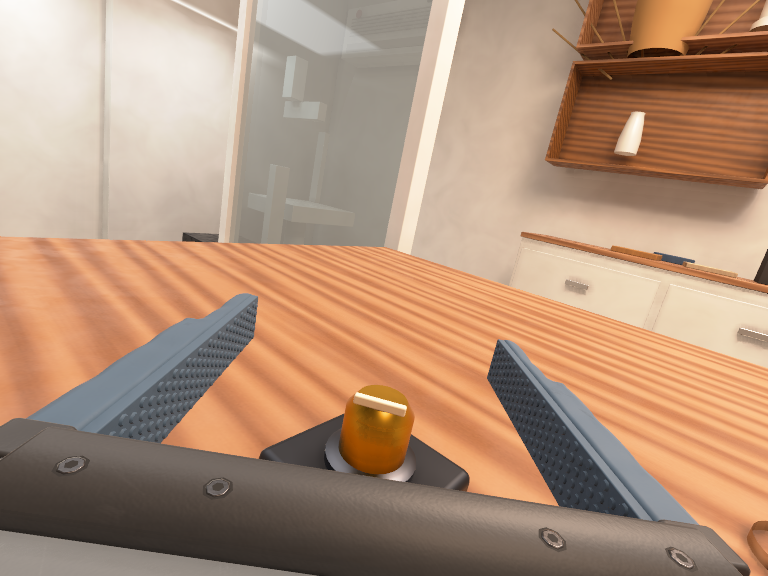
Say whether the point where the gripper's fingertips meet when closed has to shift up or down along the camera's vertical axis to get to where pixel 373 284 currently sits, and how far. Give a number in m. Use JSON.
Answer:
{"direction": "up", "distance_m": 0.034}

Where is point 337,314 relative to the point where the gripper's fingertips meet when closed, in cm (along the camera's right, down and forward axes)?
(-5.9, 0.9, 31.7)

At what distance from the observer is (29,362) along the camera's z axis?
285 mm

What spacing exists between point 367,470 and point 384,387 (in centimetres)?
4.4

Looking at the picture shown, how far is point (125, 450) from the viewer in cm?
6.8

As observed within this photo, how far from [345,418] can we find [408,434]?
34mm

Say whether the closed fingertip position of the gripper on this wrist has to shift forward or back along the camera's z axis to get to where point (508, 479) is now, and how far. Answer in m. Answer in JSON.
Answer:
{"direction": "forward", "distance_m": 0.057}

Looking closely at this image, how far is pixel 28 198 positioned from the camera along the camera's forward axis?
2.639 meters

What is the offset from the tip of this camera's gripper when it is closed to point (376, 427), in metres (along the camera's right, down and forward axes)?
(0.001, 0.043, -0.015)

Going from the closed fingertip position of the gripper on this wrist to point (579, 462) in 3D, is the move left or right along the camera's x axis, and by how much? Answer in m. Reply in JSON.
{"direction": "right", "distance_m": 0.065}

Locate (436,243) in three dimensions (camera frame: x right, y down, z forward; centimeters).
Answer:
(46.7, -39.6, 339.6)

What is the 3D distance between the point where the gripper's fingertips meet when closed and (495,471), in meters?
0.146

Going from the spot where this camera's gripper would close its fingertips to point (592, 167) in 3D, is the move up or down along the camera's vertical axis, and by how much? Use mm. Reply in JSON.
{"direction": "up", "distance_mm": 793}

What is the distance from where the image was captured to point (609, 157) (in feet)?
8.077

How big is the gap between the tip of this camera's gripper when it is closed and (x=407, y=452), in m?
0.071

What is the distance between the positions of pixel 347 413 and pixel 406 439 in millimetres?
34

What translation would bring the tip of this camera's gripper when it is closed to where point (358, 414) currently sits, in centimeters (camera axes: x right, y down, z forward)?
(-0.9, 3.8, -1.0)

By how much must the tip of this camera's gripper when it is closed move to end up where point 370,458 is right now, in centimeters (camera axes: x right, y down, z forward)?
(-0.3, 6.0, -1.2)

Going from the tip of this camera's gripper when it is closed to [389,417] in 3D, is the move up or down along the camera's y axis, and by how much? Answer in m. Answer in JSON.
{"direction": "down", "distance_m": 0.039}

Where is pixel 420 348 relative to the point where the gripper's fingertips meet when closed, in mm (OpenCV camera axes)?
(49, 46, 257)
